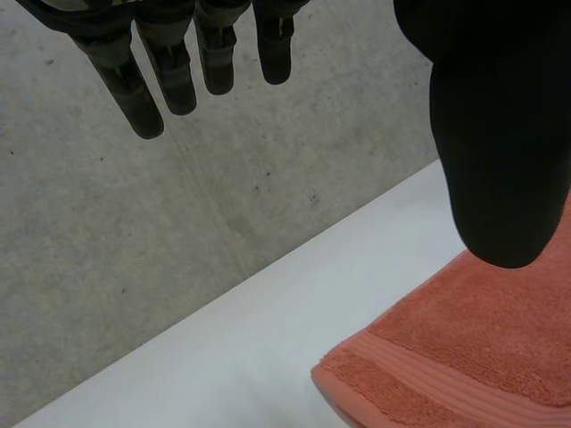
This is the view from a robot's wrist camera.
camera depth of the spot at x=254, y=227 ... 28.1 in
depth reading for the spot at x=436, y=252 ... 16.9 in
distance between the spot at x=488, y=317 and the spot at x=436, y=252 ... 5.8 in
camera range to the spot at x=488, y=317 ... 11.3 in
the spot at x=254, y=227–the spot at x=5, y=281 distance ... 16.3 in
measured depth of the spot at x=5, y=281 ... 20.9 in
